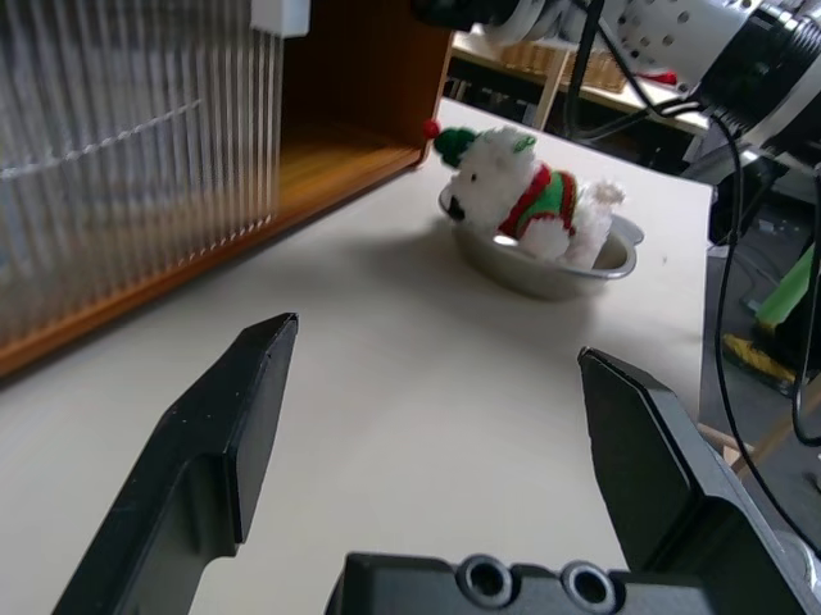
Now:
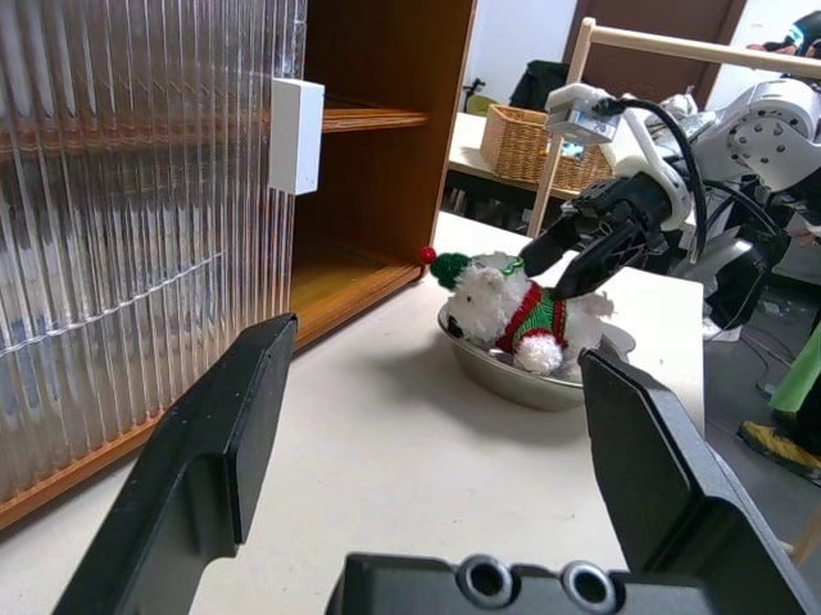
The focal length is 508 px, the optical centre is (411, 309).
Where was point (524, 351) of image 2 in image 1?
[529, 235]
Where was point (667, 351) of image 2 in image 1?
[672, 249]
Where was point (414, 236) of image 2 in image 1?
[414, 116]
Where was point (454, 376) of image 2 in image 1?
[453, 262]
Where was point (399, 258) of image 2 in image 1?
[397, 140]
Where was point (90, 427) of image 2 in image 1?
[64, 292]
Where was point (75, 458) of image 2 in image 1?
[50, 323]
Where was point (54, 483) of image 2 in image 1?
[30, 348]
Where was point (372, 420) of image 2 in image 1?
[367, 302]
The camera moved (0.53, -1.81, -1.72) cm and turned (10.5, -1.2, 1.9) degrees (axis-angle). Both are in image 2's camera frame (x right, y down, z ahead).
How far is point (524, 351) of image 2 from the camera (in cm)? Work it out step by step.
In image 1: (529, 235)
Lens distortion: small
Corrected for the turn = (529, 235) rotated by (-10.5, 1.2, -1.9) degrees = (538, 324)
Shift in y = 324 - 351 = -27 px
Pixels from centre = 324 - 309 = 15 px
Depth = (focal length * move down - pixels from centre * move ahead) / shift = (508 * (-1.81) - 15 * (-1.72)) / (-27) = (-919.48 - (-25.8)) / (-27) = -893.68 / (-27) = 33.1 cm
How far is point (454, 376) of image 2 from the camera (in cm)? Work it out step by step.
In image 1: (453, 262)
Lens distortion: small
Corrected for the turn = (453, 262) rotated by (-10.5, 1.2, -1.9) degrees = (464, 354)
Shift in y = 354 - 376 = -22 px
Pixels from centre = 354 - 309 = 45 px
Depth = (focal length * move down - pixels from centre * move ahead) / shift = (508 * (-1.81) - 45 * (-1.72)) / (-22) = (-919.48 - (-77.4)) / (-22) = -842.08 / (-22) = 38.3 cm
